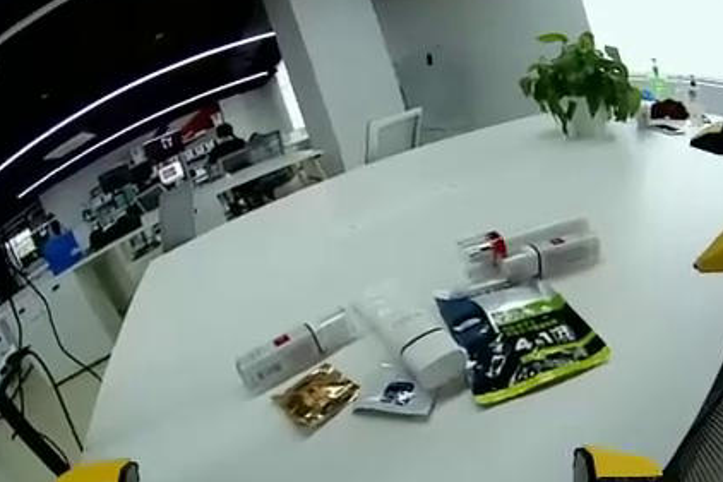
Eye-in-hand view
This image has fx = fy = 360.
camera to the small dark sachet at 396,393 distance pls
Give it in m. Roughly 0.275 meters.
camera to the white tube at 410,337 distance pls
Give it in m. Roughly 0.289 meters.
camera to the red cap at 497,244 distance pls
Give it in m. Roughly 0.368 meters.
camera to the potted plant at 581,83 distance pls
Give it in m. Roughly 0.728 meters.
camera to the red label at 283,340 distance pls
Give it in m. Roughly 0.342 meters.
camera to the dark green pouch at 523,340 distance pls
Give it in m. Roughly 0.275 meters.
